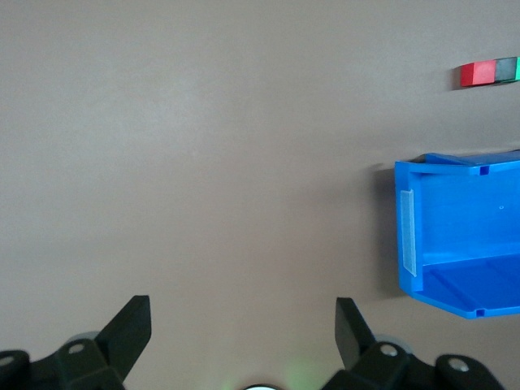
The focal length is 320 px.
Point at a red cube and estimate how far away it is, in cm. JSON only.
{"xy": [475, 73], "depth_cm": 51.4}
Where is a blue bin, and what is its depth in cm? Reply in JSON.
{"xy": [457, 202], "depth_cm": 59.4}
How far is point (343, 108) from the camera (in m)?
0.558
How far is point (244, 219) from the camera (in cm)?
60.9
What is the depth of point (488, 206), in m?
0.595
